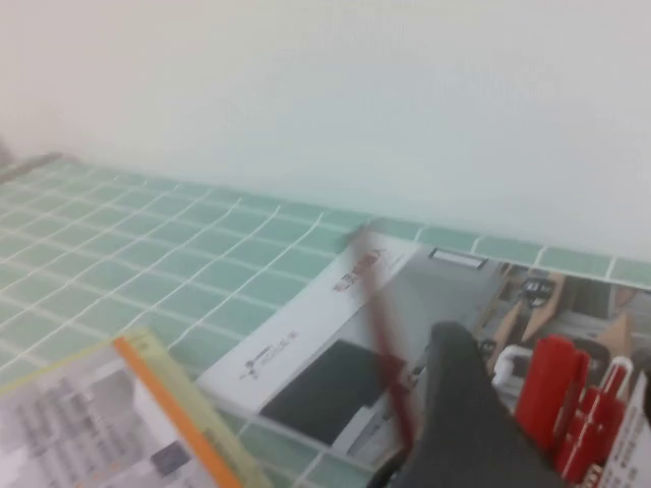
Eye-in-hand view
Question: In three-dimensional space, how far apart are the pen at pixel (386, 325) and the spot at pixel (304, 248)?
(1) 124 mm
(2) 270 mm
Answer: 1

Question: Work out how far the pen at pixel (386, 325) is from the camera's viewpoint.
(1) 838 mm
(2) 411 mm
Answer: 2

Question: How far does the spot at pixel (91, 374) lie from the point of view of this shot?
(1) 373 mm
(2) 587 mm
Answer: 1

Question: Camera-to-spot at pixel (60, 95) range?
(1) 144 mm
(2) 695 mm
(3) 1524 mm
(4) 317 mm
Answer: 2

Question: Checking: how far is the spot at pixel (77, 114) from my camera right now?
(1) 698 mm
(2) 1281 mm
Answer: 1

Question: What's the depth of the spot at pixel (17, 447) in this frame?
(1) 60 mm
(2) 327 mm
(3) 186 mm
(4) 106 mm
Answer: 2

